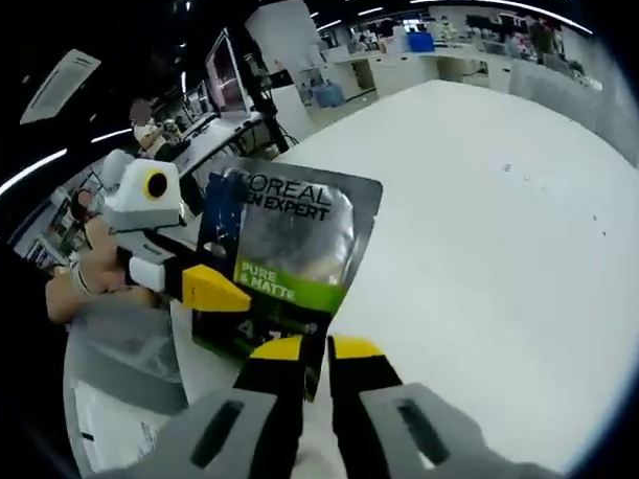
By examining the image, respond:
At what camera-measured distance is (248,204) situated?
133mm

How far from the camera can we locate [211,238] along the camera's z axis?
0.464 feet

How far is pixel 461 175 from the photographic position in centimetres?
28.4

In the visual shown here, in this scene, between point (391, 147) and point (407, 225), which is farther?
point (391, 147)

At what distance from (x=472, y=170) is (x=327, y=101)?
3.211m

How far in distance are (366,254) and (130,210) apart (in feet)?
0.827

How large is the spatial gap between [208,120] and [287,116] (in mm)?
869

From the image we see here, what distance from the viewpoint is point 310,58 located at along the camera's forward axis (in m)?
2.934

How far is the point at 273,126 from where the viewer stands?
61.9 cm

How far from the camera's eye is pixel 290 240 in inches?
4.91

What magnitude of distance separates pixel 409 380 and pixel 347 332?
0.262 ft

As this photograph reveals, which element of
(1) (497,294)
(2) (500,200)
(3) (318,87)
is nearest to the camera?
(1) (497,294)

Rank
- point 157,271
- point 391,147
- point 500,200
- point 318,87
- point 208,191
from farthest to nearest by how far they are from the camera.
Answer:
point 318,87 → point 391,147 → point 500,200 → point 208,191 → point 157,271

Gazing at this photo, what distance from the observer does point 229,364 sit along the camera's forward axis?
0.218m

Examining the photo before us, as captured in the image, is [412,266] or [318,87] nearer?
[412,266]

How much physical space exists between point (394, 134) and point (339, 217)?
410 millimetres

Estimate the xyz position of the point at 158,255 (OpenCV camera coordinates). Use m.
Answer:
(-0.116, 0.012, 0.128)

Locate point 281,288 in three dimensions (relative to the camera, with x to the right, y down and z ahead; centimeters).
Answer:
(-2.2, 2.9, 12.8)

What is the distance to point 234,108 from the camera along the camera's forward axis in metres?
0.481

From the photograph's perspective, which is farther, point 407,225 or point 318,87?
point 318,87

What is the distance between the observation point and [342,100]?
2.831 metres

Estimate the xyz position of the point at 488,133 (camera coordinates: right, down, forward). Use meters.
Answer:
(0.366, -0.227, 0.327)

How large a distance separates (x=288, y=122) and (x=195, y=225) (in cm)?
170.7
